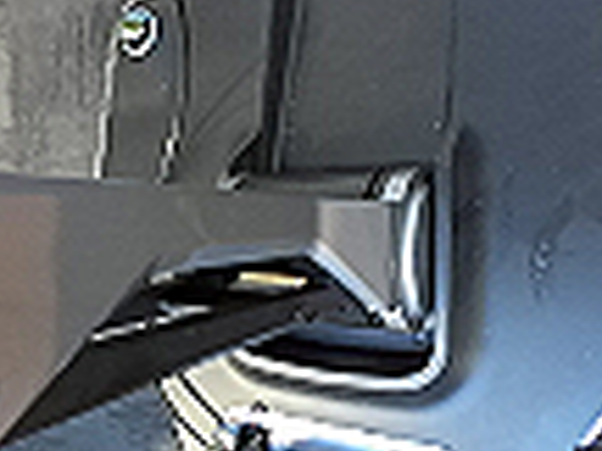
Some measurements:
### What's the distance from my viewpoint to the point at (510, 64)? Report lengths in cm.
39.8 cm

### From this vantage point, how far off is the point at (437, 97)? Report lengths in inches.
18.1 in

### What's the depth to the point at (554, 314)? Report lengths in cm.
36.3 cm

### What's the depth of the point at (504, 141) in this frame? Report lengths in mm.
394 mm

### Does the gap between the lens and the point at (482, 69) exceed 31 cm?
yep

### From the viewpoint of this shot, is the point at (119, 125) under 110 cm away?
yep

